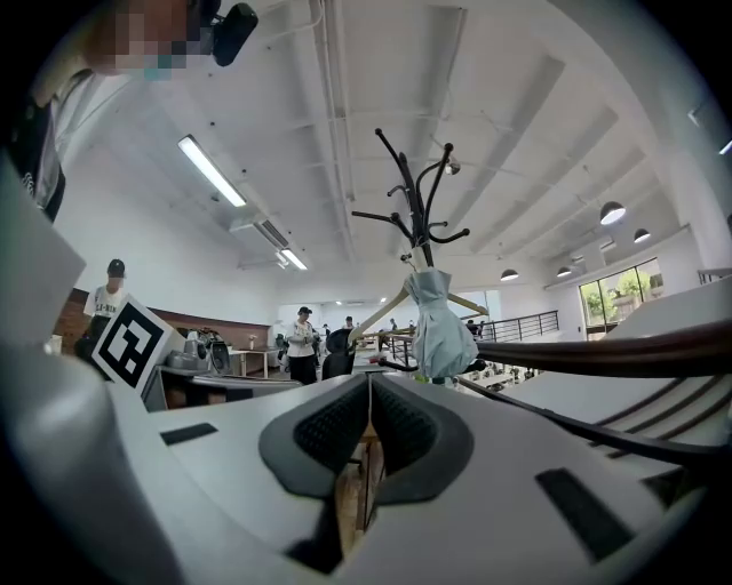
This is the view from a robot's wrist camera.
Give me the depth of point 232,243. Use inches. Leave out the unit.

137.1

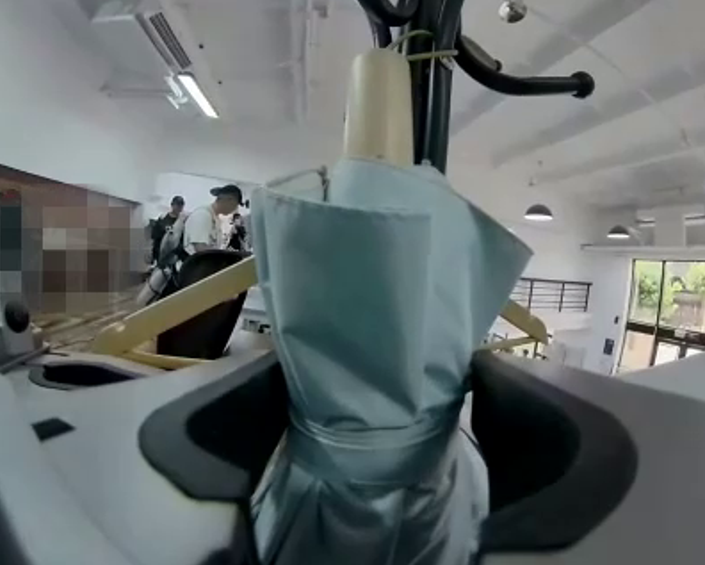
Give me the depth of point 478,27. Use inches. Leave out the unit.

66.5

